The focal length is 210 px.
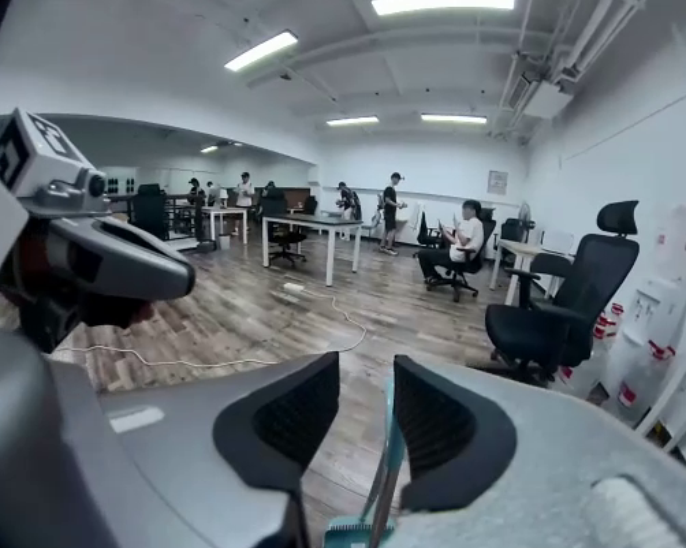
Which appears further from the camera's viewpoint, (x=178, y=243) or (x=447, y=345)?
(x=178, y=243)

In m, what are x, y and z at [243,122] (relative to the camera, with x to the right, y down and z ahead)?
(-2.154, -3.110, 3.510)

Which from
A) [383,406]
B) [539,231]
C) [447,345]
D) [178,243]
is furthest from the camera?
[178,243]

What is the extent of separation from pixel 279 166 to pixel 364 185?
2790 millimetres

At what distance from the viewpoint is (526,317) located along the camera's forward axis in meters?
0.911

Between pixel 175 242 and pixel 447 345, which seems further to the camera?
pixel 175 242

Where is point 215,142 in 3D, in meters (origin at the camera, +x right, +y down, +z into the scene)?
(-4.100, -3.987, 5.264)

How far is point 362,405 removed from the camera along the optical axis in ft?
3.188

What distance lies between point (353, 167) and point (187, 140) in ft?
16.940

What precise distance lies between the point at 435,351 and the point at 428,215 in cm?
419.9

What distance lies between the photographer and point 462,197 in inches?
164.74

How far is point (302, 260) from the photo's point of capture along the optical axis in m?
3.374

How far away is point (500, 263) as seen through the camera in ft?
12.699

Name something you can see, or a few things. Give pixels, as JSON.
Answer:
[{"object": "broom handle", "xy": [390, 461]}]

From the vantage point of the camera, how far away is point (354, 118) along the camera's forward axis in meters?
3.608

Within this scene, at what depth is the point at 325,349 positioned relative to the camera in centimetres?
138.8

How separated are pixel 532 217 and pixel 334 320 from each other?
13.754 feet

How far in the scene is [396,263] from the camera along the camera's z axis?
11.804ft
